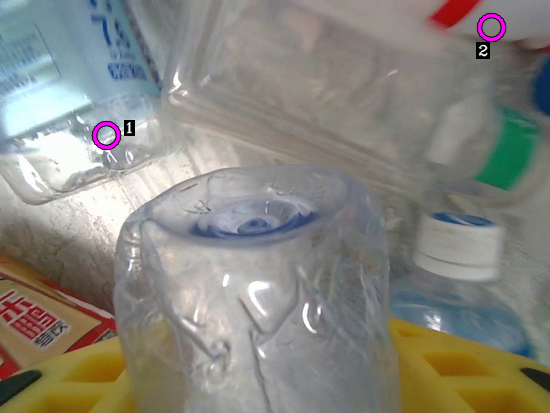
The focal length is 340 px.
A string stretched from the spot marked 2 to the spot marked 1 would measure 0.15 m.
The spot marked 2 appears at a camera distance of 0.13 m.
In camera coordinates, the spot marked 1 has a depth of 0.11 m.
